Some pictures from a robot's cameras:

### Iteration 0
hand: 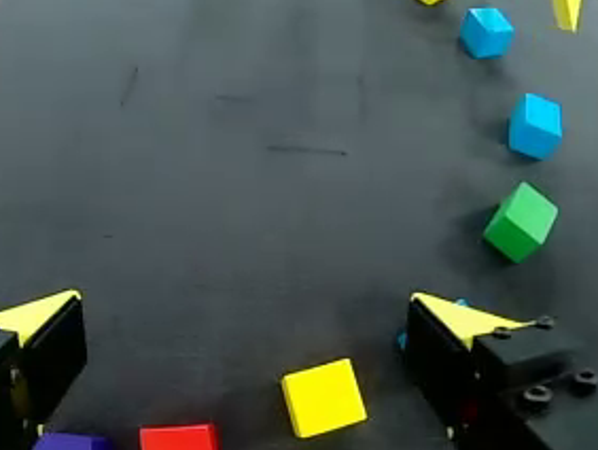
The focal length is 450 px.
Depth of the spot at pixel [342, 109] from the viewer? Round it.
29 cm

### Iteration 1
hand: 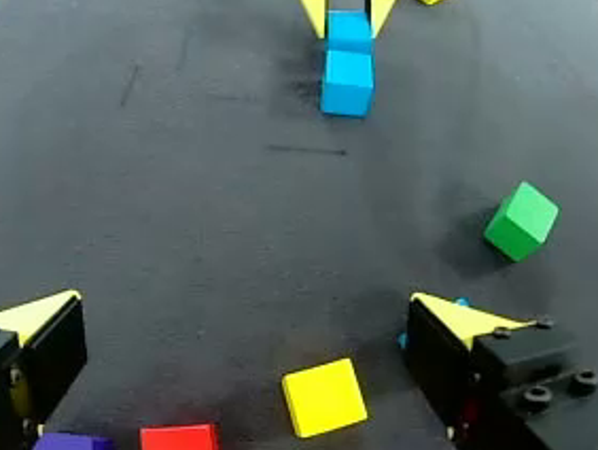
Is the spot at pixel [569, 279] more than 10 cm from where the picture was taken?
Yes
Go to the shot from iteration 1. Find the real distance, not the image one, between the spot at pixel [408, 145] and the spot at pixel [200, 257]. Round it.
15 cm

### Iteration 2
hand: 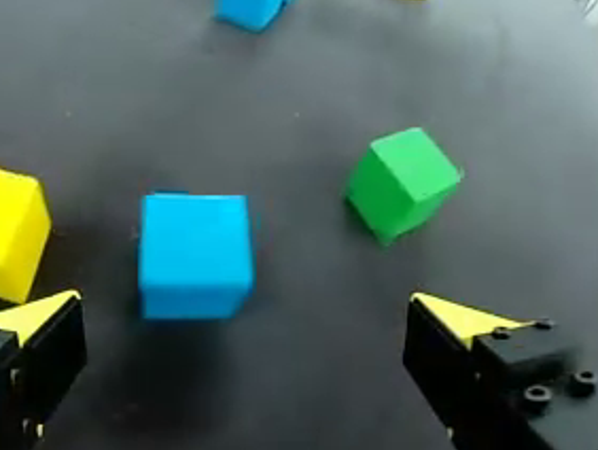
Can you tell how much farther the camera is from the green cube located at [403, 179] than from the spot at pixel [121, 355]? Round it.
3 cm
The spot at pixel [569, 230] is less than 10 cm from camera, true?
No
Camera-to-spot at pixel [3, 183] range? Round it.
11 cm
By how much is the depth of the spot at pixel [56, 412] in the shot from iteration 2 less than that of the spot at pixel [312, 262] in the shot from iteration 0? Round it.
14 cm

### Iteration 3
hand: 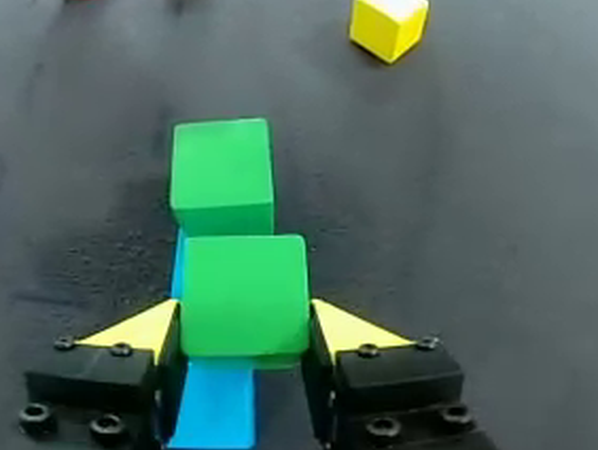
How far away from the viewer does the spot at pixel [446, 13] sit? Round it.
26 cm

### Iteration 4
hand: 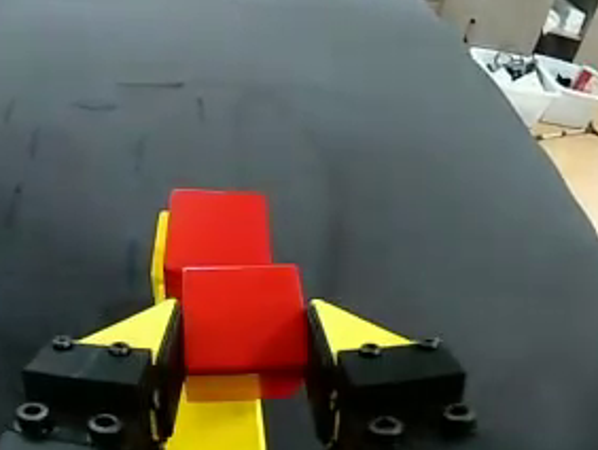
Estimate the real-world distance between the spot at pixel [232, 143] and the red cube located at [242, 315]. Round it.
24 cm
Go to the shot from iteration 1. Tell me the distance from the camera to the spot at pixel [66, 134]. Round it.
27 cm
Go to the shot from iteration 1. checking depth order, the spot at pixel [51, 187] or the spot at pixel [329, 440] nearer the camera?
The spot at pixel [329, 440]
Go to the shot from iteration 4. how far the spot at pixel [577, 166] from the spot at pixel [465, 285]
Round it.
197 cm
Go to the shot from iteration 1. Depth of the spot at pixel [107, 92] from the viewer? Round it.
28 cm
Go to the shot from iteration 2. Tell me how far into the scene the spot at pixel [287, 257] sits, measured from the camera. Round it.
16 cm
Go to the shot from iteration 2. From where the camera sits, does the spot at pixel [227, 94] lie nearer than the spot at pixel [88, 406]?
No
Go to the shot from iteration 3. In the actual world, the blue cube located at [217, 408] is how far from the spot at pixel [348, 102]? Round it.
16 cm
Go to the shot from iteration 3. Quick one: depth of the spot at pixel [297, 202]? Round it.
20 cm
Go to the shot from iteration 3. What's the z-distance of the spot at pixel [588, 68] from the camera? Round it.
24 cm
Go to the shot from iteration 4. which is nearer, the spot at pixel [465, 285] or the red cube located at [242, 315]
The red cube located at [242, 315]
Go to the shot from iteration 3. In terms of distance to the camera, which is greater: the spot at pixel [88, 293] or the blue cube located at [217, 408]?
The spot at pixel [88, 293]
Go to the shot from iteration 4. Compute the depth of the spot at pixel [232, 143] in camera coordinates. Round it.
33 cm
